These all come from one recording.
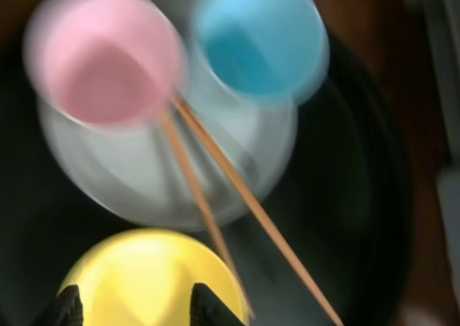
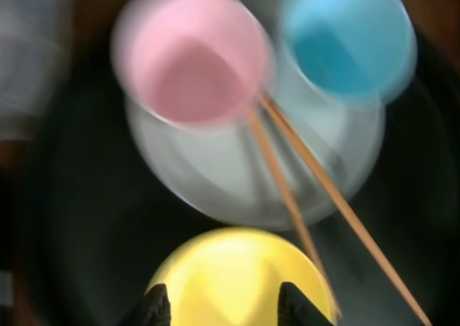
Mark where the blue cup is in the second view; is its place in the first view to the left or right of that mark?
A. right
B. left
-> B. left
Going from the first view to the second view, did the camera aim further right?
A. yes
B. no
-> B. no
